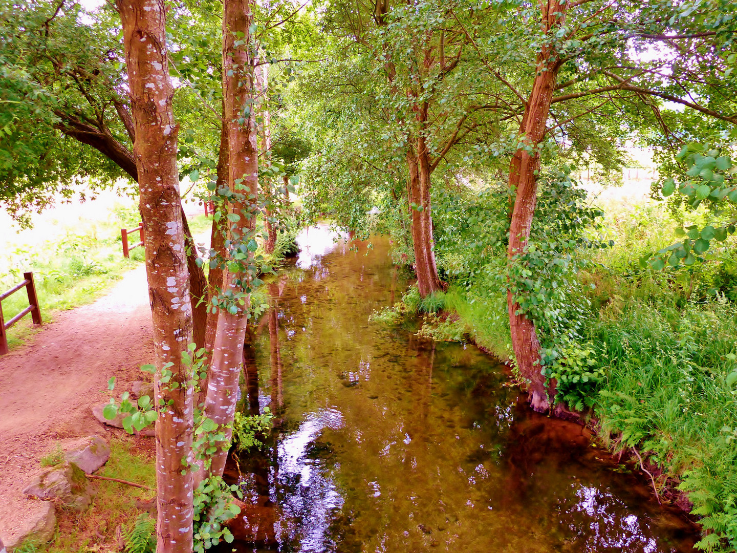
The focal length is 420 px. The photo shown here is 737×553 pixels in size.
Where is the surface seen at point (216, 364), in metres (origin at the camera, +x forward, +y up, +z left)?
(3.70, -0.78, 1.35)

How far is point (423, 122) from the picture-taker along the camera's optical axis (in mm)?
8312

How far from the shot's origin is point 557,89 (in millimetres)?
6488

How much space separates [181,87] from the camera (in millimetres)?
6254

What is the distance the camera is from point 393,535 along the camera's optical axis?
475 centimetres

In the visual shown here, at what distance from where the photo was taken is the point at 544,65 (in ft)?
18.5

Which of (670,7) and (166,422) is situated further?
(670,7)

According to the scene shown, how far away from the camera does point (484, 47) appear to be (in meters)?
6.43

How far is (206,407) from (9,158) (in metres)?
3.55

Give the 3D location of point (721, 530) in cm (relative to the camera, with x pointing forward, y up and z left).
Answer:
(426, -261, -362)

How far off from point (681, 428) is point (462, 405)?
3169 mm

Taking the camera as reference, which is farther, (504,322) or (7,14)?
(504,322)

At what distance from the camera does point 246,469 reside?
5871 mm

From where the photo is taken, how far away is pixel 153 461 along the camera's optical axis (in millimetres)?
5457

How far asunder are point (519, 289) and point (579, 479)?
2.72m

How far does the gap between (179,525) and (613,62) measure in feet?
23.8

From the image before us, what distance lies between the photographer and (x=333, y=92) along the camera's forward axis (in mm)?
10586

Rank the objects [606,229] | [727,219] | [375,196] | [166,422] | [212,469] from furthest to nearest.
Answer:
[375,196] > [606,229] > [727,219] > [212,469] > [166,422]

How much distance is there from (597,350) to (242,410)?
602 cm

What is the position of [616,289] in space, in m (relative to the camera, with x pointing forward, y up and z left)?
(7.91, -0.24, -4.73)

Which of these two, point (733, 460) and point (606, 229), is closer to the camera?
point (733, 460)

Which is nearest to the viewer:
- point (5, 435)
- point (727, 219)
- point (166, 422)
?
point (166, 422)

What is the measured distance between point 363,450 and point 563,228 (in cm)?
484
